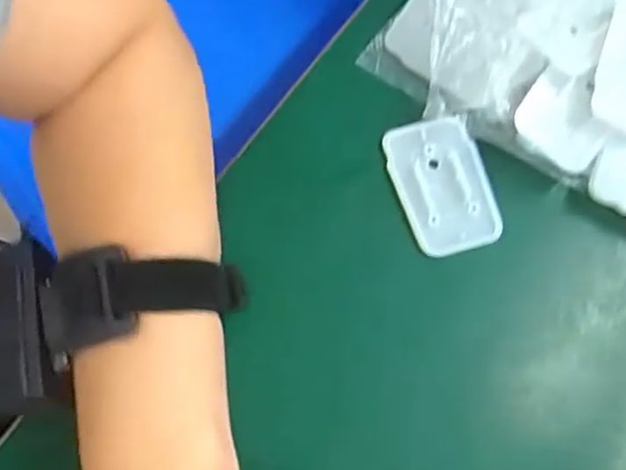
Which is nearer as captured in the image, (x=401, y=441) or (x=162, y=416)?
(x=162, y=416)

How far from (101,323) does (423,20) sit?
0.22 metres

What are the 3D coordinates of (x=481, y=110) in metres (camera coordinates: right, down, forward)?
(0.085, -0.063, 0.317)

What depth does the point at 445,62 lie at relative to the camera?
0.31m

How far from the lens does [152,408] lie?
0.22 m

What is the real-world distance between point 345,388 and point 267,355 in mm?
44

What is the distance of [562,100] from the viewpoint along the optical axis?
0.30 meters

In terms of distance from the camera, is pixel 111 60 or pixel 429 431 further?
pixel 429 431

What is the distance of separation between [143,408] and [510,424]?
19.2cm

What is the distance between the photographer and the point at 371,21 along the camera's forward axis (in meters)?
0.34

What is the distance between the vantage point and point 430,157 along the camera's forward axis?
1.034 ft

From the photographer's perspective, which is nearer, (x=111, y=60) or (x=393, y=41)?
(x=111, y=60)

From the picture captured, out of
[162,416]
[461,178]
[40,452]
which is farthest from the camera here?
[461,178]

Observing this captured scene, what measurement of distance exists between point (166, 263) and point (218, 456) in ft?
0.24

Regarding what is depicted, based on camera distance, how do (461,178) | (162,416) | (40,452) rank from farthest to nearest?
(461,178)
(40,452)
(162,416)

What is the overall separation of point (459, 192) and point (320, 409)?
0.436 feet

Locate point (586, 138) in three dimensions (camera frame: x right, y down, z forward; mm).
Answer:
(131, -46, 300)

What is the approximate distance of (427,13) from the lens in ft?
1.08

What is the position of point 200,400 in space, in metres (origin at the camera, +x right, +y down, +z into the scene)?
(-0.041, 0.060, 0.230)

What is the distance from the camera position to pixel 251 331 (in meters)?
0.33

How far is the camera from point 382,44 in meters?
0.34

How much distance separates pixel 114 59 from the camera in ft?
0.78

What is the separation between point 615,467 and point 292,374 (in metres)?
0.16
